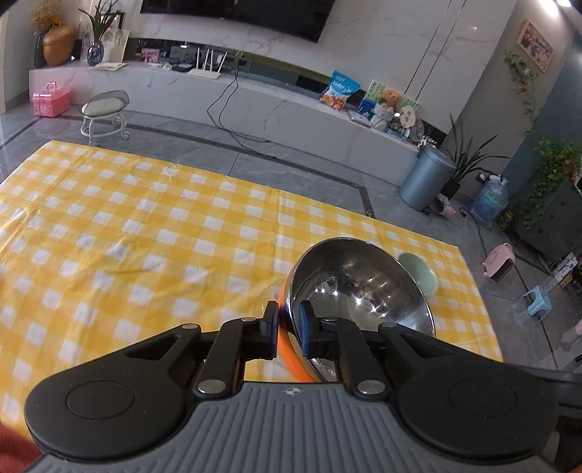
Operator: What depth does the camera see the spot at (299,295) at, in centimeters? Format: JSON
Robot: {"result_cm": 17.9}
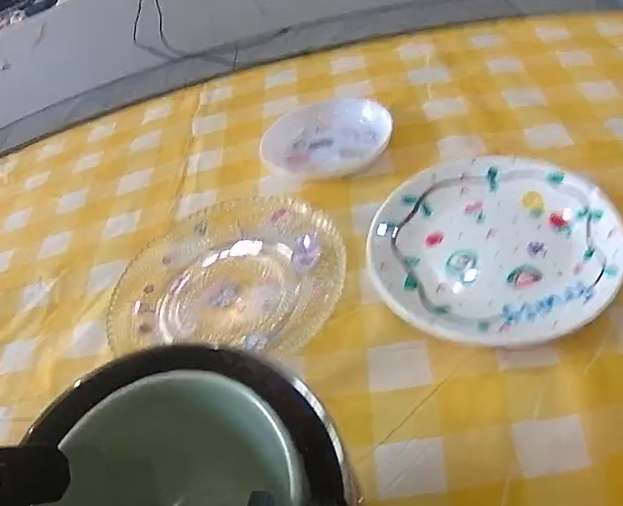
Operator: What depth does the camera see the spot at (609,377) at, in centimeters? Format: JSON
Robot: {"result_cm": 25.4}
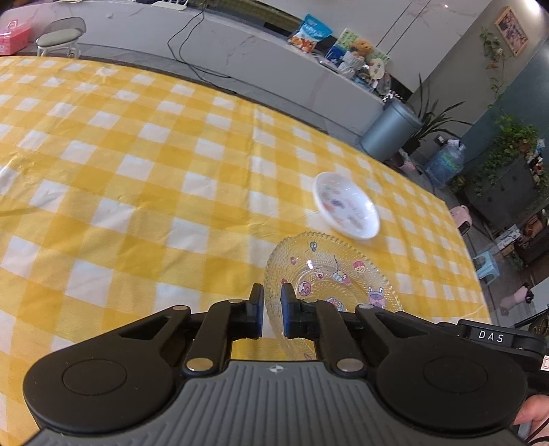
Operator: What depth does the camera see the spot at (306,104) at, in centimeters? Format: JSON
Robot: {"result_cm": 145.0}
